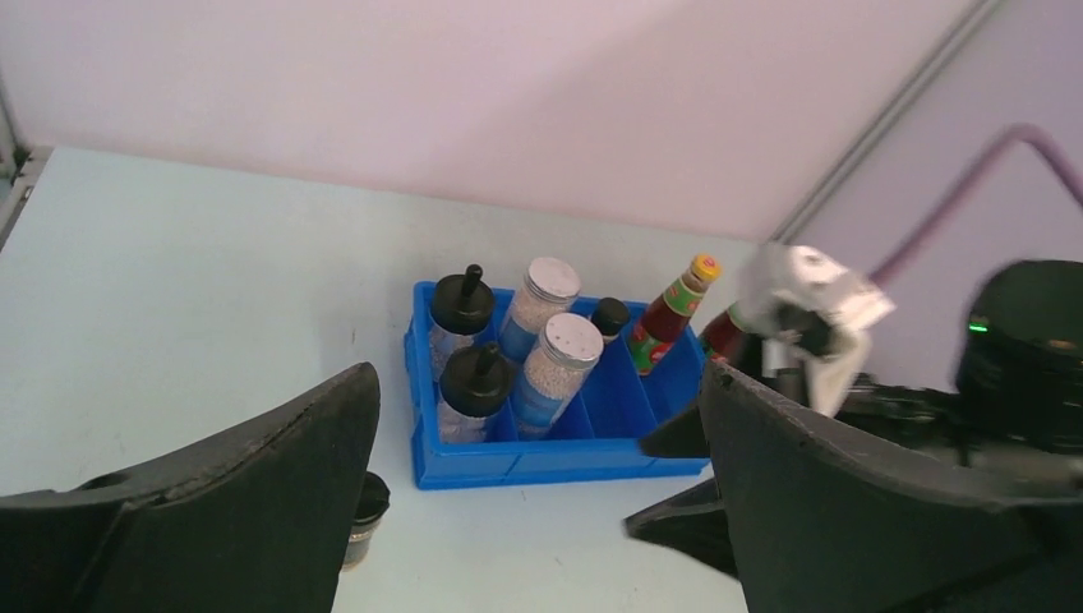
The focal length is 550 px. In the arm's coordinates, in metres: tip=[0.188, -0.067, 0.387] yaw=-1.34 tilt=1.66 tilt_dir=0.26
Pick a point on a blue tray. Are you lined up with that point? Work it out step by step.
Blue tray: at (588, 452)
Going straight down, the gripper lands: below the image
Gap right in the image ≈ 0.163 m
Gap up in the image ≈ 0.178 m
Image right, in the arm's axes = (cos(yaw), sin(yaw)) = (cos(-1.34), sin(-1.34)) = (0.229, -0.973)
Image up, in the arm's axes = (-sin(yaw), cos(yaw)) = (0.973, 0.229)
Move = gap right * image right + gap up * image up = 0.163 * (0.229, -0.973) + 0.178 * (0.973, 0.229) = (0.211, -0.118) m
Goal = tip + move = (0.188, -0.067) + (0.211, -0.118) = (0.399, -0.185) m
Length of the move = sqrt(0.211^2 + (-0.118)^2) = 0.242 m
Lined up (within 0.02 m)? 0.242 >= 0.02, so no
